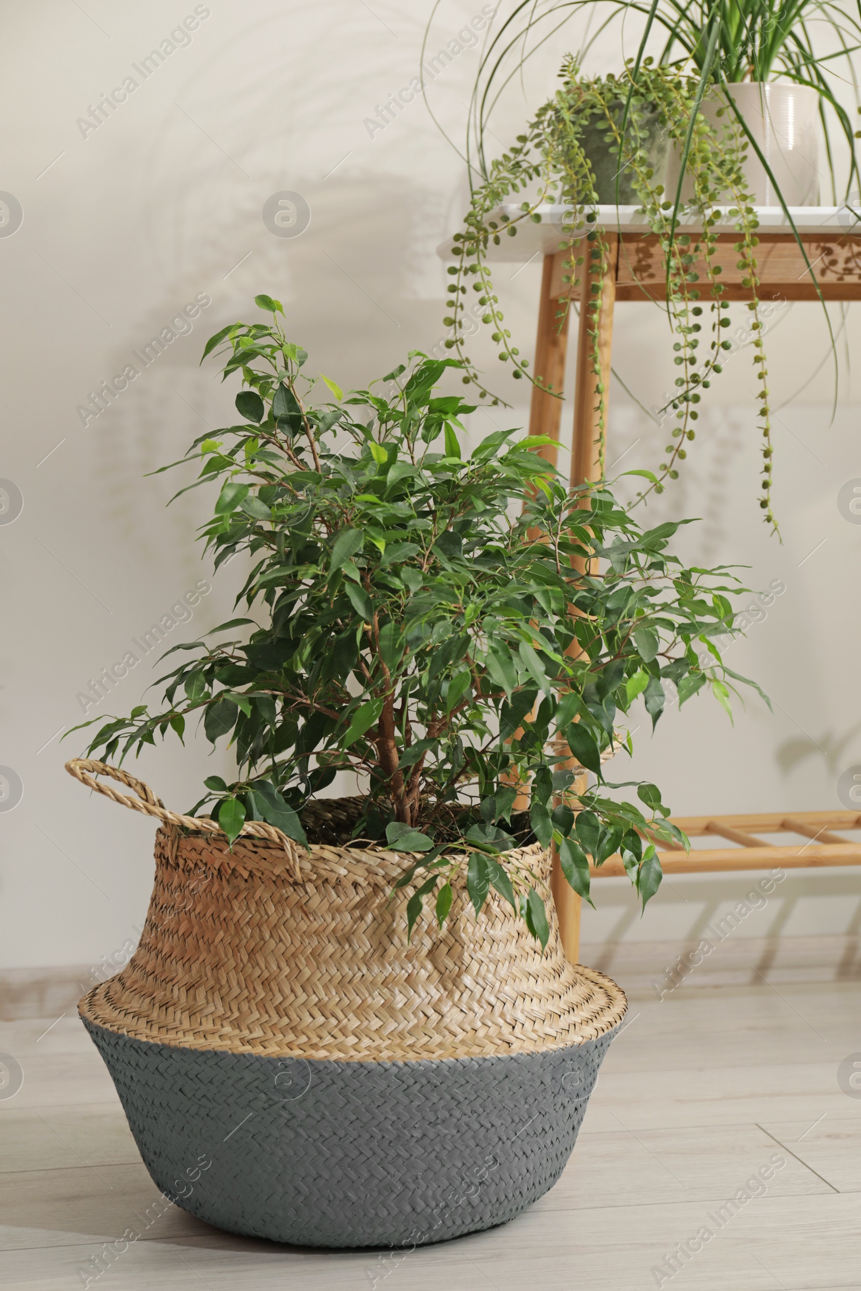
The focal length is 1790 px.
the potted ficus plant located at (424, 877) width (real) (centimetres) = 42.1
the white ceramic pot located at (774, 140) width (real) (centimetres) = 14.3
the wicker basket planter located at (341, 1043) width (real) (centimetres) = 32.3
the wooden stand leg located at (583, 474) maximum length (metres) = 0.614
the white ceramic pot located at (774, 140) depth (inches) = 63.1
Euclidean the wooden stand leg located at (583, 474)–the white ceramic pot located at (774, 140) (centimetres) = 35.9
